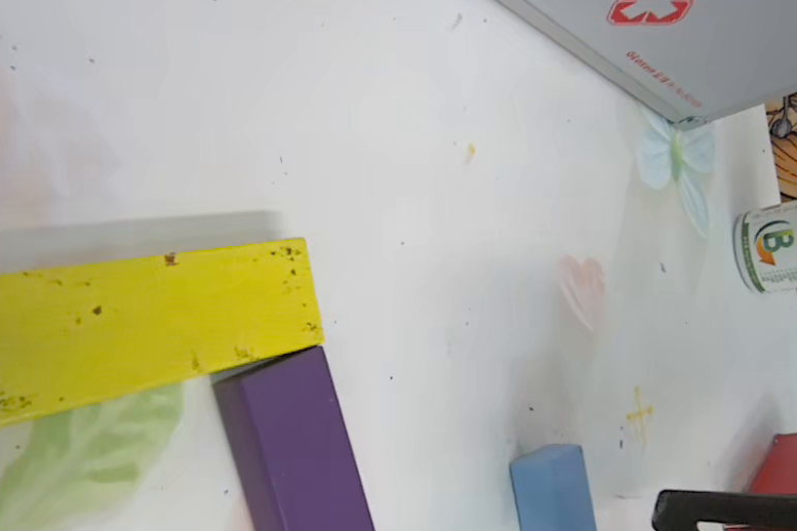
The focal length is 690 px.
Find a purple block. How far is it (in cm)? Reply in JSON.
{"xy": [276, 403], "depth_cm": 18.3}
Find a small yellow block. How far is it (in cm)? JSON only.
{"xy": [57, 338], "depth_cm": 14.9}
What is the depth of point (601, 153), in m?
0.346
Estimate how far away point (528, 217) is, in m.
0.296
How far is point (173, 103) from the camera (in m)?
0.192
